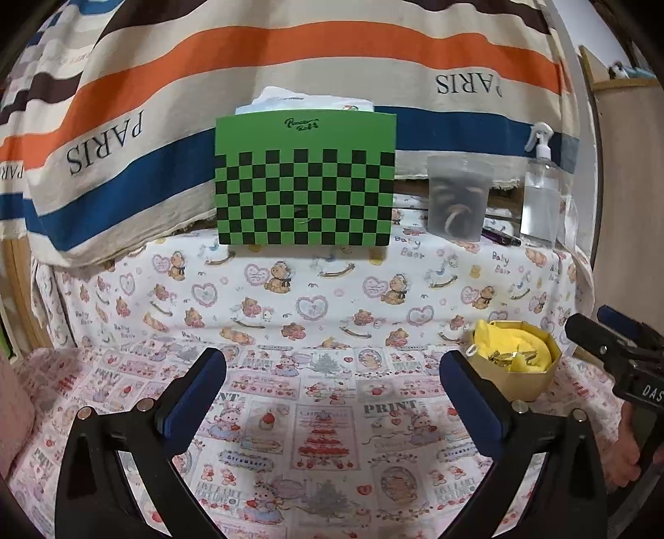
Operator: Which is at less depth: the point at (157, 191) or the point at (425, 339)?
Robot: The point at (157, 191).
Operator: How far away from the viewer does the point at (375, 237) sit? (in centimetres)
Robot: 24.6 cm.
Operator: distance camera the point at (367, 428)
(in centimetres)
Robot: 19.9 cm.
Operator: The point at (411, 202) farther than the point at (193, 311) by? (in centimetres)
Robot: 7.1 cm.
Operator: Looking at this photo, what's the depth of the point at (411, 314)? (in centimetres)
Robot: 29.8 cm.
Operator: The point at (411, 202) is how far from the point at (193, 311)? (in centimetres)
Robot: 34.6 cm.
